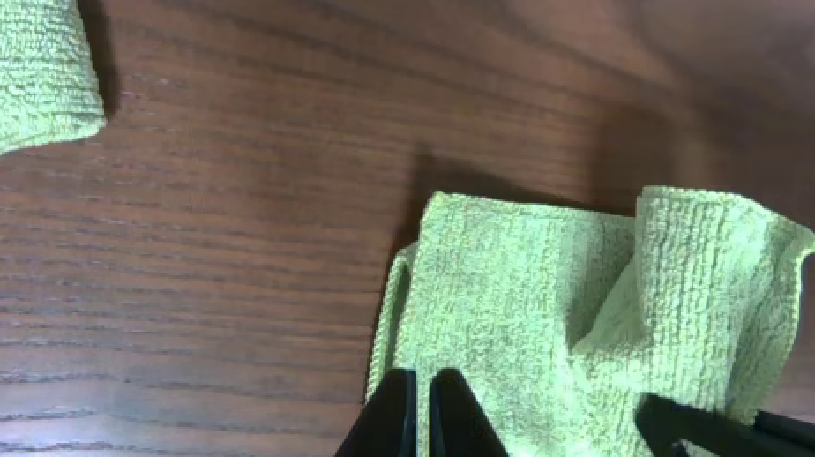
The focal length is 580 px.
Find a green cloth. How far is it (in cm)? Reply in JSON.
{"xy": [588, 309], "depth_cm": 23.2}
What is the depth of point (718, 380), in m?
0.186
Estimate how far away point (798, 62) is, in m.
0.304
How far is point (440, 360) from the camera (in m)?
0.218
